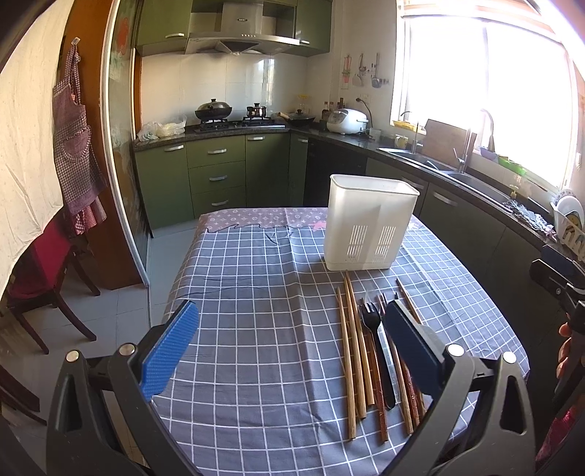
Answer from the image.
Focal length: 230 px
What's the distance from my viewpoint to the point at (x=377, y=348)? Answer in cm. 25.7 cm.
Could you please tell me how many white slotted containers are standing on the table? One container
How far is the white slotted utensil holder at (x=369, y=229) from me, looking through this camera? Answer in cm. 34.5 cm.
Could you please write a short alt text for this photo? A robot gripper faces a kitchen table holding wooden-handled utensils and a white slotted container.
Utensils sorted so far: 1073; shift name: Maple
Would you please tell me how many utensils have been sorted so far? 1073 utensils
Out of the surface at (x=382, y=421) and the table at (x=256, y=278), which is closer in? The surface at (x=382, y=421).
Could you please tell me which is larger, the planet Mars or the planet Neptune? Neptune is larger than Mars.
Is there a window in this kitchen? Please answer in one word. Yes
